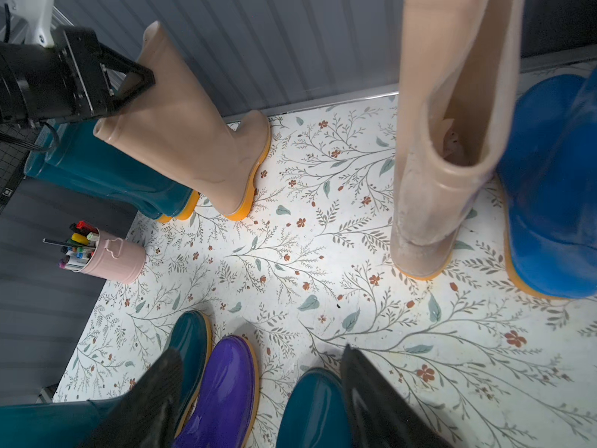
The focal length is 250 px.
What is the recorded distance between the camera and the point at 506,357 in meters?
0.285

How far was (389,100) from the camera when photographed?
457 mm

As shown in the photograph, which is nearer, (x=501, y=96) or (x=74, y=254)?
(x=501, y=96)

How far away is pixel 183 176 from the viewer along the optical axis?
0.342 meters

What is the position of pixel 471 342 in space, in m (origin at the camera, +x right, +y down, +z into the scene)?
(0.181, 0.118, 0.298)

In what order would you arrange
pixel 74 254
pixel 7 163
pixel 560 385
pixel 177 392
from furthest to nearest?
pixel 74 254 → pixel 7 163 → pixel 560 385 → pixel 177 392

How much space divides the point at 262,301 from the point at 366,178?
0.815ft

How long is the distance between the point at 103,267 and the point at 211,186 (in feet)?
1.034

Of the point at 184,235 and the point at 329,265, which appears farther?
the point at 184,235

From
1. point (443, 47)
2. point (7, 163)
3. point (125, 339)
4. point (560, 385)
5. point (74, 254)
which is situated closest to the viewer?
point (443, 47)

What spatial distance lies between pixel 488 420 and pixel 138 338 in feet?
1.798

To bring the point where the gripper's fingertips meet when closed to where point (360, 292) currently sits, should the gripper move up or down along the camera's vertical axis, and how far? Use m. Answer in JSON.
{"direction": "down", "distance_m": 0.037}

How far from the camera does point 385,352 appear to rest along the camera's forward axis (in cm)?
32.1

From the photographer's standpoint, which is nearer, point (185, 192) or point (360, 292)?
point (360, 292)

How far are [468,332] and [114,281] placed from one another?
0.646 meters

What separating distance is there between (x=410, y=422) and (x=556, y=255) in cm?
24.4

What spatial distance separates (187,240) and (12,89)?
383 millimetres

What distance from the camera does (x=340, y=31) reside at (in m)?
0.424

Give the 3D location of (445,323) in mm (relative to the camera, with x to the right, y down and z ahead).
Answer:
(163, 105, 313)

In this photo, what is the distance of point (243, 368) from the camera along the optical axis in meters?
0.337

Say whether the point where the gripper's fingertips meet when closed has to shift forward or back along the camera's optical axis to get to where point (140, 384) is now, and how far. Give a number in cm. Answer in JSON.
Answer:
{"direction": "back", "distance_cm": 2.5}

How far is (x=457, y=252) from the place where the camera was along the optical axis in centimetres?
33.6

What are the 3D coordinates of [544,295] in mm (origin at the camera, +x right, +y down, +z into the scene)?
(244, 67, 292)

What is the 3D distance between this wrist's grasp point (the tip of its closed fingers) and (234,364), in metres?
0.286

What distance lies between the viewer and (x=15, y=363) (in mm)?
483

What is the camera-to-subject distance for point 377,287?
35.2 cm

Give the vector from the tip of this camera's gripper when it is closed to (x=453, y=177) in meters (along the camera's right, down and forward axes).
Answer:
(0.069, -0.065, 0.007)
